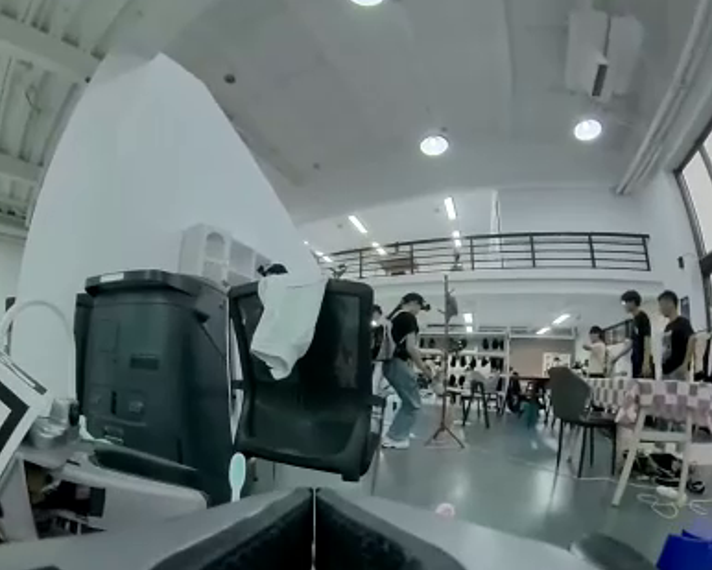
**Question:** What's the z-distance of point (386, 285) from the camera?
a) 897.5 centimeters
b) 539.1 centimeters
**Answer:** b

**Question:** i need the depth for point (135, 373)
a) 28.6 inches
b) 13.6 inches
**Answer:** a

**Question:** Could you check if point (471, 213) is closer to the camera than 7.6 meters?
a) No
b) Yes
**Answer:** b

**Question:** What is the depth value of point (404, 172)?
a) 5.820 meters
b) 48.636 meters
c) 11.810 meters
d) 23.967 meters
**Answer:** a

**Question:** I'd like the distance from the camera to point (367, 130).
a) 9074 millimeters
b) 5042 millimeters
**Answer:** b

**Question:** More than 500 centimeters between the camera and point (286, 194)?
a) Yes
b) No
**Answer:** a

